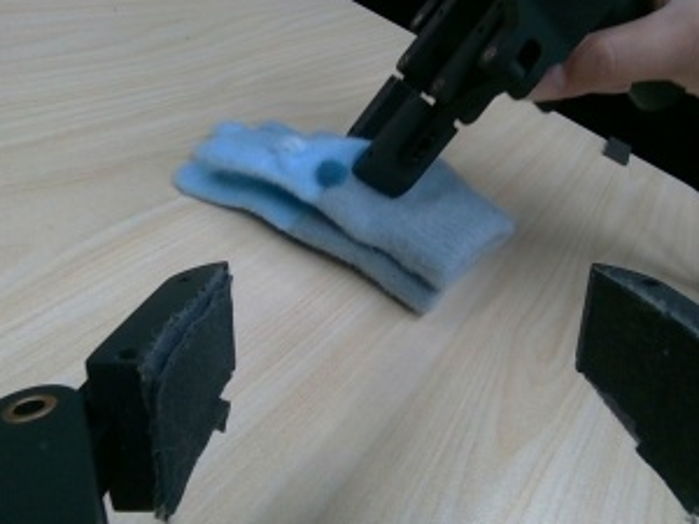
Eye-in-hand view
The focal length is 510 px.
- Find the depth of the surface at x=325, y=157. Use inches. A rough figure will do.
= 8
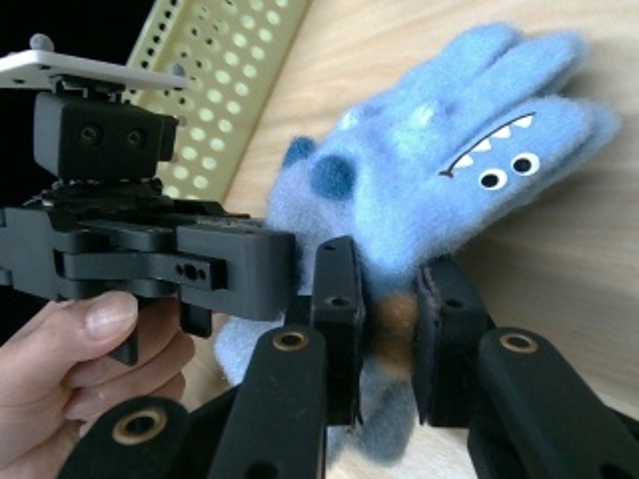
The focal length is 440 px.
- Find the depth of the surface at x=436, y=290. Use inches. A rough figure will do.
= 3
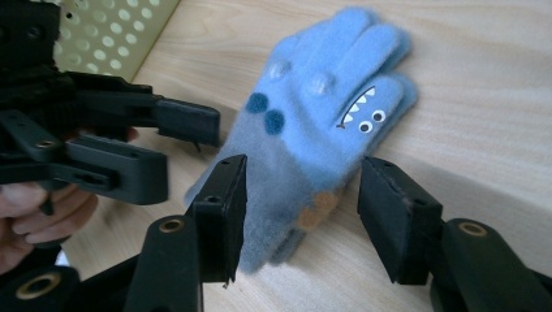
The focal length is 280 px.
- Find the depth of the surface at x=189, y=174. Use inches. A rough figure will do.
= 8
